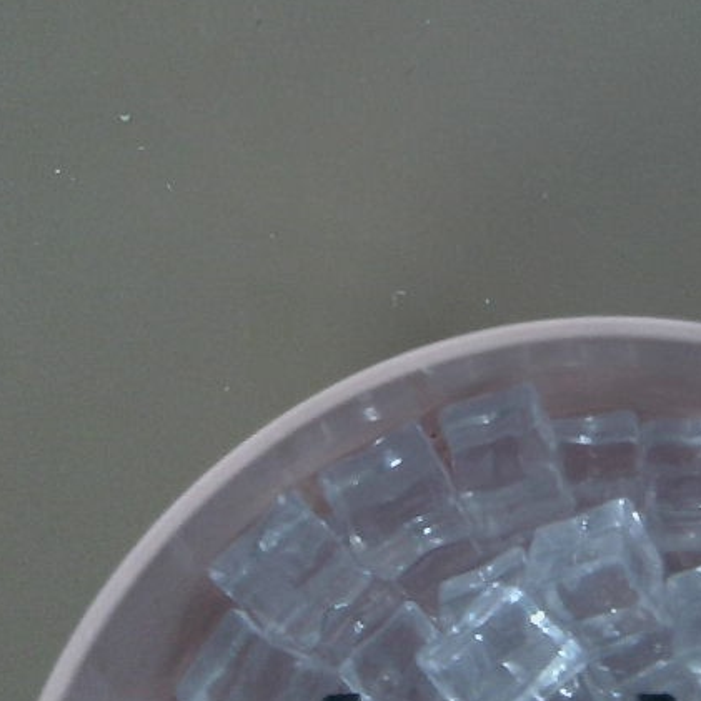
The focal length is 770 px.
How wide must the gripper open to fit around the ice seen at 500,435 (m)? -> ~0.023 metres
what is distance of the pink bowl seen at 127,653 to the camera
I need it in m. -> ~0.137 metres
